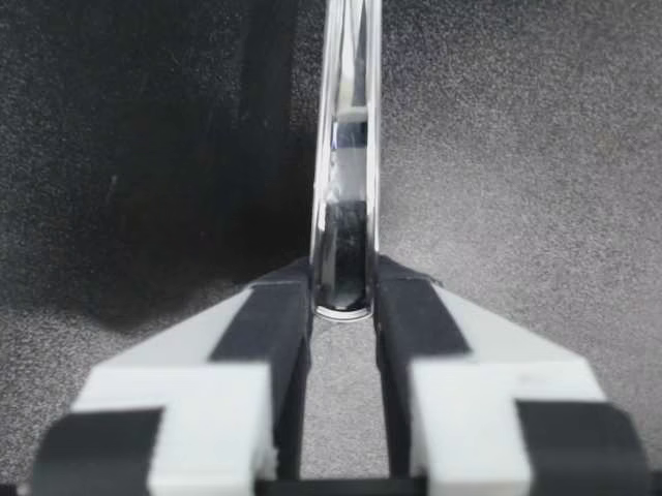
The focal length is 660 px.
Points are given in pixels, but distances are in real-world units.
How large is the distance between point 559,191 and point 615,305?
0.146ft

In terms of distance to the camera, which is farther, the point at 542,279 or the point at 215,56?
the point at 542,279

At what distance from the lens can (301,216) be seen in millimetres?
171

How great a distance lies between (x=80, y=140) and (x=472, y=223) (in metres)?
0.103

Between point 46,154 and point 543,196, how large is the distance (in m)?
0.130

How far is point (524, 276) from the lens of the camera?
7.63 inches

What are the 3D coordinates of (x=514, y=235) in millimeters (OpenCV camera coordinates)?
(47, -3, 189)

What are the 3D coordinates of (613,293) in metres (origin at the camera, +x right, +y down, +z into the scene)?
(0.081, 0.015, 0.204)

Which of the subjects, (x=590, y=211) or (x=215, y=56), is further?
(x=590, y=211)

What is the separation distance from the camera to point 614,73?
0.183m

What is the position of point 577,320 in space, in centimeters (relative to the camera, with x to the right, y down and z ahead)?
(7.0, 2.4, 20.3)

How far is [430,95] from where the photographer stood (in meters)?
0.171

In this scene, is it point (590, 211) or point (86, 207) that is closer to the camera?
point (86, 207)

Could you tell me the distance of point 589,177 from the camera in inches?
7.47

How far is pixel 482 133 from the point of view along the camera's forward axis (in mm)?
178

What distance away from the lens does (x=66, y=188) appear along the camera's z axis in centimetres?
15.5

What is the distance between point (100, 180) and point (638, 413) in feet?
0.602

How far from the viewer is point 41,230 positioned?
15.6 centimetres

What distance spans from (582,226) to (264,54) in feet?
0.342

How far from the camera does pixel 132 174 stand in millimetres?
158
